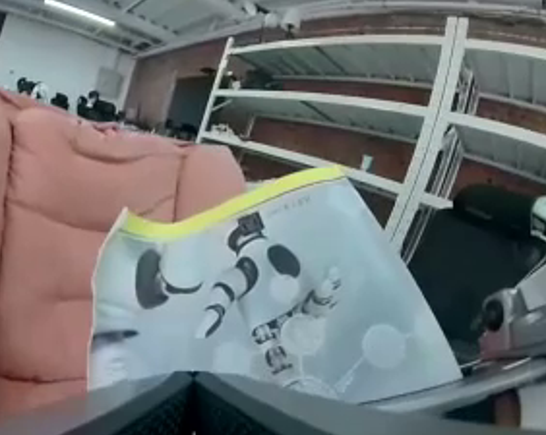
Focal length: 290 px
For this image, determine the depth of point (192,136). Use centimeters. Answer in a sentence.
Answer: Seen from the camera, point (192,136) lies at a depth of 320.9cm.
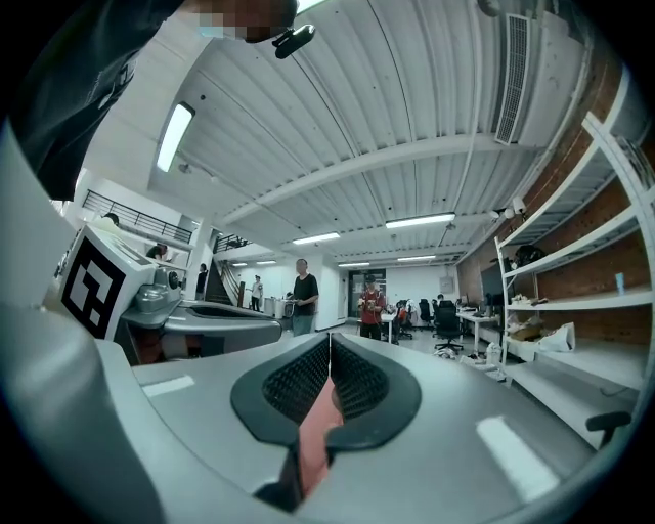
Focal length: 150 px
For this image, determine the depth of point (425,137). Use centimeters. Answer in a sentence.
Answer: Seen from the camera, point (425,137) lies at a depth of 130.2cm.
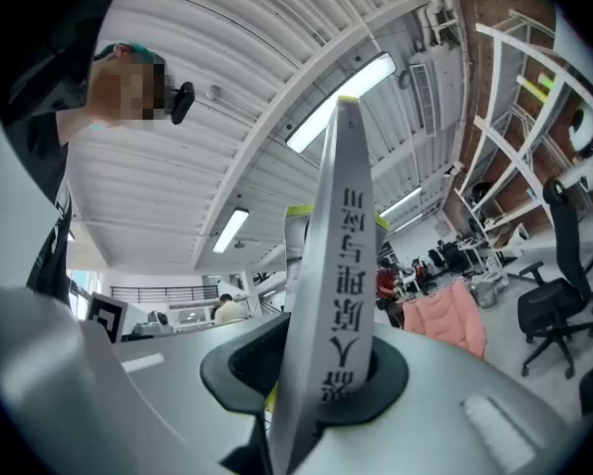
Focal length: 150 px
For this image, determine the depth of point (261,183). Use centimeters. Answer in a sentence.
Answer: Seen from the camera, point (261,183) lies at a depth of 198.7cm.
